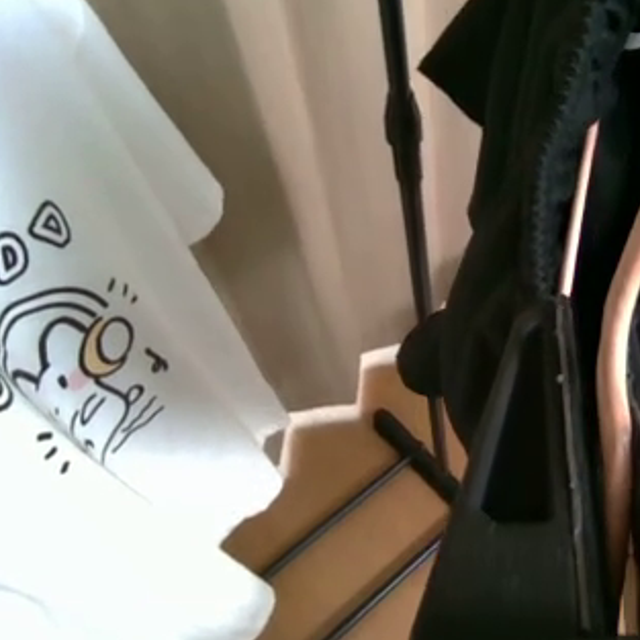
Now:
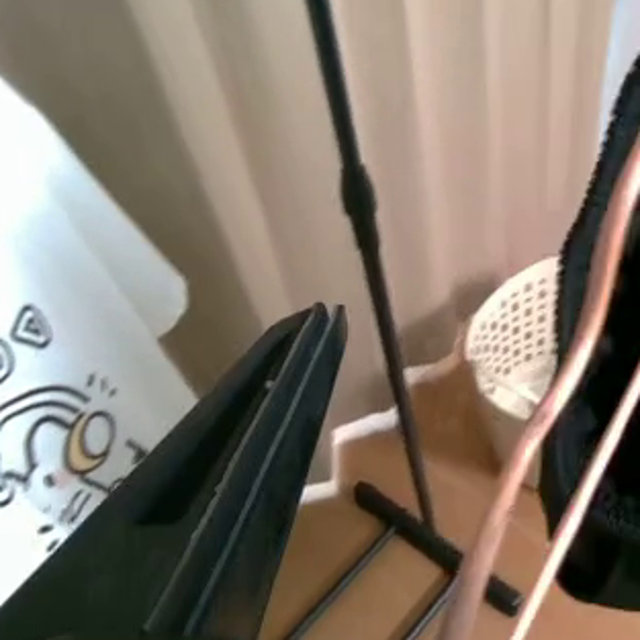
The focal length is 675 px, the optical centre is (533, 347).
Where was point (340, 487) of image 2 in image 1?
[362, 412]
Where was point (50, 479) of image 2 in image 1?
[62, 380]
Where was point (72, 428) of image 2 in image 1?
[89, 331]
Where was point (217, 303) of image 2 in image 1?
[255, 214]
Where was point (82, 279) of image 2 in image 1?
[111, 178]
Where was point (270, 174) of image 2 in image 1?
[324, 85]
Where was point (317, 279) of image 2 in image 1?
[361, 200]
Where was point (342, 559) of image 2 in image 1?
[354, 481]
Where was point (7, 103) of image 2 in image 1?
out of view
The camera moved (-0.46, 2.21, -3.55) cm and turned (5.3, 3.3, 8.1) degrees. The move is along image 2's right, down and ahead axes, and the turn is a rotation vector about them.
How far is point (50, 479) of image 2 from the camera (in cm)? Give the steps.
In image 1: (62, 380)
Lens distortion: small
Without the rotation = (62, 380) rotated by (-5.3, -3.3, -8.1) degrees = (9, 519)
Disparity in x = 9 − 50 = -41 px
Pixels from centre = 9 − 533 = -524 px
Depth = (focal length × move right − pixels from centre × move ahead) ÷ disparity = (675 × (-0.46) − (-524) × (-3.55)) ÷ (-41) = (-310.5 − 1860.2) ÷ (-41) = -2170.7 ÷ (-41) = 52.9 cm
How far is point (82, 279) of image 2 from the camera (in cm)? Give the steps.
In image 1: (111, 178)
Lens distortion: small
Without the rotation = (111, 178) rotated by (-5.3, -3.3, -8.1) degrees = (46, 302)
Disparity in x = 46 − 82 = -36 px
Pixels from centre = 46 − 533 = -487 px
Depth = (focal length × move right − pixels from centre × move ahead) ÷ disparity = (675 × (-0.46) − (-487) × (-3.55)) ÷ (-36) = (-310.5 − 1728.85) ÷ (-36) = -2039.35 ÷ (-36) = 56.6 cm
